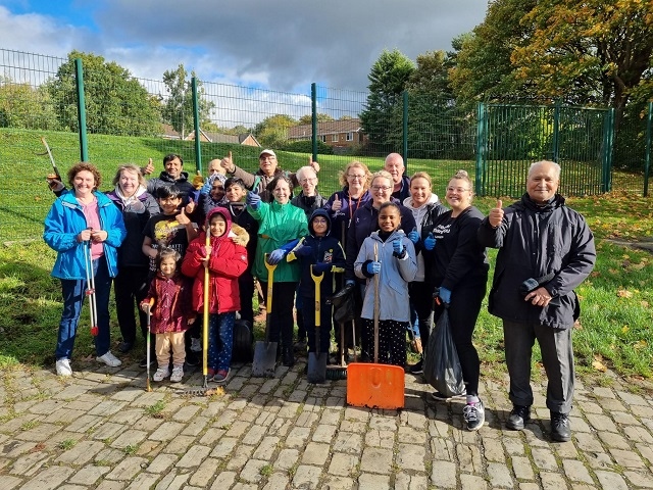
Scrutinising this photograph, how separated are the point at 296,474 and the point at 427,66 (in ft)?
147

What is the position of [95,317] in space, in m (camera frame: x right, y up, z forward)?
(-2.18, -0.69, 4.54)

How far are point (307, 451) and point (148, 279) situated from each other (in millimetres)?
2401

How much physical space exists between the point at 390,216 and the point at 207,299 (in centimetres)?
173

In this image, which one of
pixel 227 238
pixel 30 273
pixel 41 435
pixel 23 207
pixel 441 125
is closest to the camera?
pixel 41 435

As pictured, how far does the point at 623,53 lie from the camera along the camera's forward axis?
19.9 meters

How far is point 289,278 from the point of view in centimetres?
455

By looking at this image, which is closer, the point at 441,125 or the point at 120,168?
the point at 120,168

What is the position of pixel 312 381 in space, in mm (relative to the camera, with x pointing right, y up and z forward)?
(-124, -1226, 4324)

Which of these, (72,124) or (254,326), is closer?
(254,326)

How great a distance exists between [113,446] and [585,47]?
22.7 meters

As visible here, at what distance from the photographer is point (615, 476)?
301 cm

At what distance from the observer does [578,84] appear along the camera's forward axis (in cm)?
2036

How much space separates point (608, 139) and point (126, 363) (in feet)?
46.4

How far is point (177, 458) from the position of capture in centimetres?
314

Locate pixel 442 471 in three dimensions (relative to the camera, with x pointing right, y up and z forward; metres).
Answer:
(0.74, -1.44, 3.05)

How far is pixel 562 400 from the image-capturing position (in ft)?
11.3

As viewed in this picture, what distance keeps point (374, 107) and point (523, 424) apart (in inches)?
303

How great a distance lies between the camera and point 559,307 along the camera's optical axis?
3.36 m

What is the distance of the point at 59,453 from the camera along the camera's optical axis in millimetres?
3205

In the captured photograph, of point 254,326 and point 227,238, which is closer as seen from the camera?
point 227,238

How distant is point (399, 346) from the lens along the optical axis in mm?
4156

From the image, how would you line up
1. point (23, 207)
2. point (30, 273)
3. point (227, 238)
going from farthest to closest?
1. point (23, 207)
2. point (30, 273)
3. point (227, 238)
